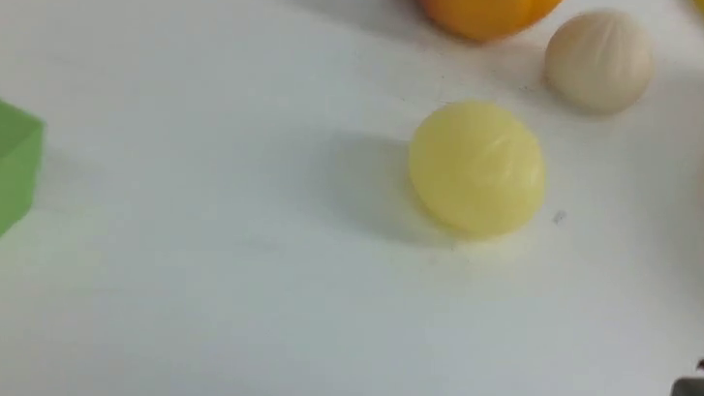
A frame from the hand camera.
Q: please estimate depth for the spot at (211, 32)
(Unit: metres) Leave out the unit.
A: 0.363
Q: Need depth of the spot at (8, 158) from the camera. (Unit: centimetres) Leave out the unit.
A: 23.2
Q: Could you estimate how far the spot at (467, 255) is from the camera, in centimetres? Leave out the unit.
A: 32.2
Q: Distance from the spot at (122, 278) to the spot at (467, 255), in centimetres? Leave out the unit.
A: 12.6
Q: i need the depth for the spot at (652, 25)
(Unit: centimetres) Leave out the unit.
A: 52.6
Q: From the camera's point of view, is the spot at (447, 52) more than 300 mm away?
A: yes
